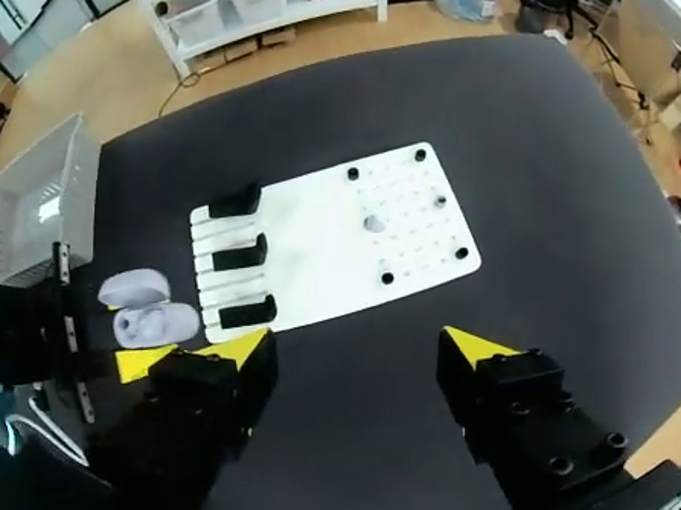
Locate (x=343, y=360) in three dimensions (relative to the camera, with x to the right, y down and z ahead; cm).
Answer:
(0.2, 10.4, 30.6)

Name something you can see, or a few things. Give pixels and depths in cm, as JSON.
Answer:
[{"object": "case", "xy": [142, 311], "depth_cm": 15.3}, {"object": "board", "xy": [340, 238], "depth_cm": 33.1}]

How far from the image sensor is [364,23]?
141.7cm

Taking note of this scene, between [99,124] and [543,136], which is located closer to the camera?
[543,136]

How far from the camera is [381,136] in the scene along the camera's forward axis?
1.197 feet

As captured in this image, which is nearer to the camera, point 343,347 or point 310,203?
point 343,347

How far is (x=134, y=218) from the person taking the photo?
14.68 inches

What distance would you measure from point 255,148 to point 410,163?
0.192 m

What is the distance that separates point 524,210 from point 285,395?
1.073 feet

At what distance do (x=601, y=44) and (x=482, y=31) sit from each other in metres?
0.688

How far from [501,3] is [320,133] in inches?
81.51

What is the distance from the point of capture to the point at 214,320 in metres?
0.322

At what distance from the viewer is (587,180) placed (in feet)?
1.061

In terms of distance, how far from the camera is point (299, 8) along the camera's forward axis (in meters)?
1.289

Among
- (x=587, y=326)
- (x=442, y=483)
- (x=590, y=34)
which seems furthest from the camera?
(x=590, y=34)

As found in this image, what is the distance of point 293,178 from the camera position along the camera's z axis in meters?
0.361

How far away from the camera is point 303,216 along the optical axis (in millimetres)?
341

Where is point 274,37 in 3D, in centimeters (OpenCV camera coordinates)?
(-37.1, -112.3, 138.5)
